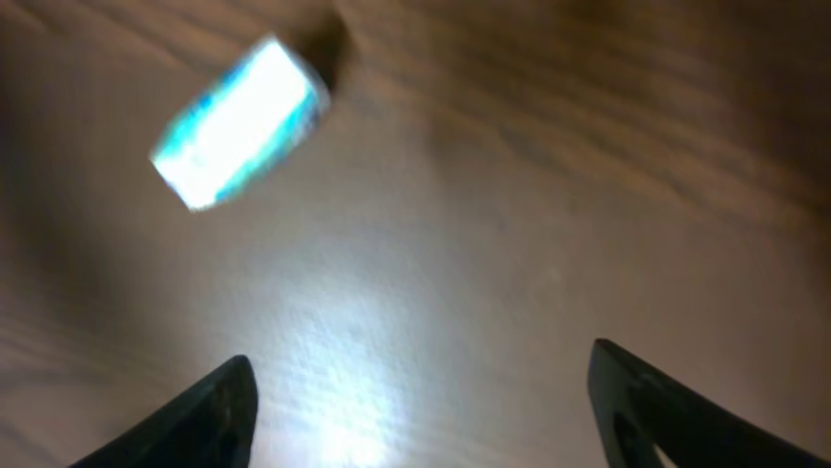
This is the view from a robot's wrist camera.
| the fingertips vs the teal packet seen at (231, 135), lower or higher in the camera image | lower |
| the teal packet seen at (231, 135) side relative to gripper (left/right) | left |
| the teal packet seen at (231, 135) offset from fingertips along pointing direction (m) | 0.098 |
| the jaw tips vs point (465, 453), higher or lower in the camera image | higher |
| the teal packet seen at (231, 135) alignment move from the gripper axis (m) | 0.073 to the left / 0.036 up |
